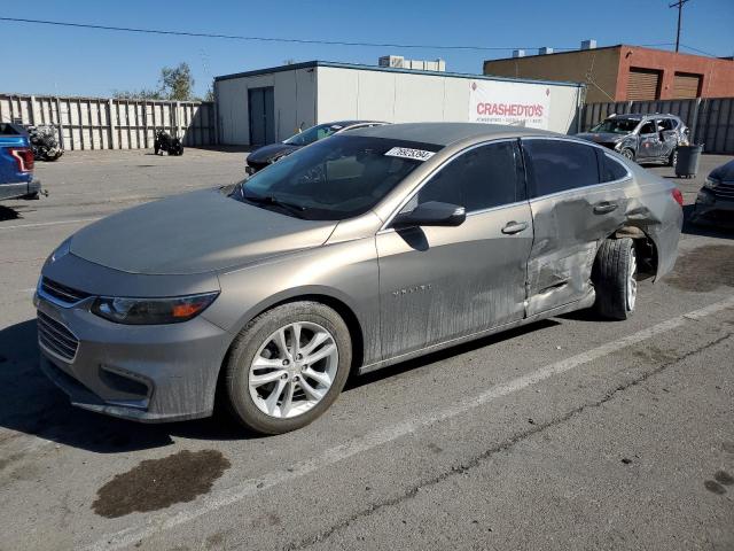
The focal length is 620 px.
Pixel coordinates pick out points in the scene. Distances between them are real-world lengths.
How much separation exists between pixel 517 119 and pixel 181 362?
34062 mm

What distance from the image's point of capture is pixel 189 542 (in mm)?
2502

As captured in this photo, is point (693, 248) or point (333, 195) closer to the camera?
point (333, 195)

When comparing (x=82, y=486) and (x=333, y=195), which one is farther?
(x=333, y=195)

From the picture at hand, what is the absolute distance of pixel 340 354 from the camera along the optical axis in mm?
3404

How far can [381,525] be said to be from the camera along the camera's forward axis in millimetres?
2623

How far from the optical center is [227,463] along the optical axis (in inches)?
121

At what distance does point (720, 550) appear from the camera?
2527 millimetres

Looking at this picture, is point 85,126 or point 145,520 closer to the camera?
point 145,520

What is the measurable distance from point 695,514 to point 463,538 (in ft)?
3.54

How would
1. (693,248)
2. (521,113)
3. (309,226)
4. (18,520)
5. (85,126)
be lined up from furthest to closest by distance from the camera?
(521,113), (85,126), (693,248), (309,226), (18,520)

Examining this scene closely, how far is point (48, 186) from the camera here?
1510 cm

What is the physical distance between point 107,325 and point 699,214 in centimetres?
952

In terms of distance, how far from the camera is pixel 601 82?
39.0 metres

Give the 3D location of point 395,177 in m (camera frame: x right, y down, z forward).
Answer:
(0.17, -0.61, 3.82)

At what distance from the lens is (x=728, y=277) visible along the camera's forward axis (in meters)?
6.97

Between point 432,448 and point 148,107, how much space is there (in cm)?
3120

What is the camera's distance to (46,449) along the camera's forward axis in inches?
124

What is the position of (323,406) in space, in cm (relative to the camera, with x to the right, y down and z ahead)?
(-24, 73, 344)

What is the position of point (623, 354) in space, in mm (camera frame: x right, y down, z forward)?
(1901, 583, 4578)

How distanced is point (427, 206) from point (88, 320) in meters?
1.90

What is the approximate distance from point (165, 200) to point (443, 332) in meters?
2.15

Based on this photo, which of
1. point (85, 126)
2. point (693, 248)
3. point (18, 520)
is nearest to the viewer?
point (18, 520)
